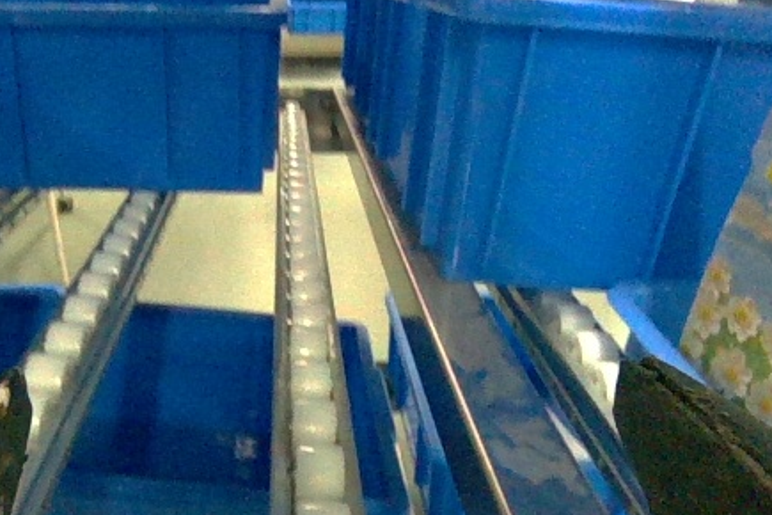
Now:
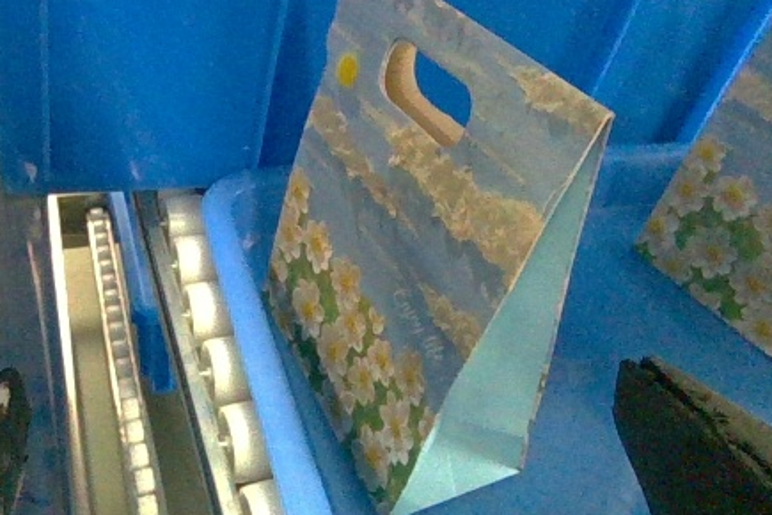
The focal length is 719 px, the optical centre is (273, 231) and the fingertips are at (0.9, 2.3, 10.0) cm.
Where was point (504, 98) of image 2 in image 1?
out of view
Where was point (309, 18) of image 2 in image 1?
[704, 156]
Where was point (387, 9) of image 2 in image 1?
out of view
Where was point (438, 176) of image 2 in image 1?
out of view
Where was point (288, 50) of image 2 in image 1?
[688, 181]
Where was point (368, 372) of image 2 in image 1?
out of view
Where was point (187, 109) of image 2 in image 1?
[594, 224]
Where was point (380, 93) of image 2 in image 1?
out of view
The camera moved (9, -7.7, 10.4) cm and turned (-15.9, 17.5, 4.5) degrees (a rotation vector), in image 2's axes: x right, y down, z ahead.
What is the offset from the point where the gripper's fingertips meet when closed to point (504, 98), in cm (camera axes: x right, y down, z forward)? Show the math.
Match in image 1: out of view, so can't triangulate
Estimated depth ~ 18.4 cm
Right of the camera = (x - centre x) * depth / focal length = (504 - 273) * 18.4 / 719 = 5.9 cm
Down from the camera = (y - centre y) * depth / focal length = (98 - 231) * 18.4 / 719 = -3.4 cm
From the fingertips = (right, down, depth) - fingertips = (5.9, -3.4, 18.4) - (0.9, 2.3, 10.0) = (5.0, -5.7, 8.4) cm
Between the fingers? no
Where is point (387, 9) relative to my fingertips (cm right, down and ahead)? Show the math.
Match in image 1: out of view, so can't triangulate
Estimated depth ~ 22.9 cm
Right of the camera = (x - centre x) * depth / focal length = (387 - 273) * 22.9 / 719 = 3.6 cm
Down from the camera = (y - centre y) * depth / focal length = (9 - 231) * 22.9 / 719 = -7.1 cm
From the fingertips = (right, down, depth) - fingertips = (3.6, -7.1, 22.9) - (0.9, 2.3, 10.0) = (2.7, -9.4, 12.9) cm
Between the fingers? no
